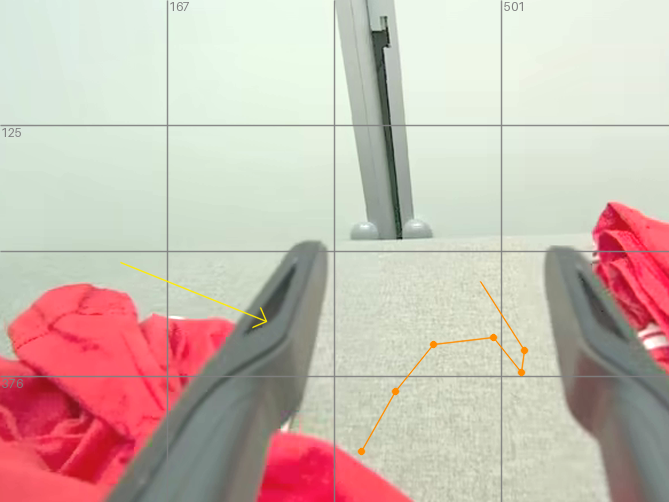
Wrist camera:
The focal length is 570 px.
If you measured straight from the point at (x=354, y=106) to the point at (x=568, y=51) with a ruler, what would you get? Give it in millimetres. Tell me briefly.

~263 millimetres

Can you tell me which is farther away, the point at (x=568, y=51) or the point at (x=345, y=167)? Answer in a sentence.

The point at (x=345, y=167) is more distant.

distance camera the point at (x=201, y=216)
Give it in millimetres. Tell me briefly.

Looks like 825 millimetres.

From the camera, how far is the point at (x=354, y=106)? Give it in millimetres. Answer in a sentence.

The camera is 694 millimetres from the point at (x=354, y=106).

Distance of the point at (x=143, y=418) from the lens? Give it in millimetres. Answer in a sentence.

It's roughly 237 millimetres from the lens.

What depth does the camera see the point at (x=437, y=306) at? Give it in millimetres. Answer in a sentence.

I'd estimate 349 millimetres.

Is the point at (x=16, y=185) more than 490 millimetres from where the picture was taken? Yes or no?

Yes

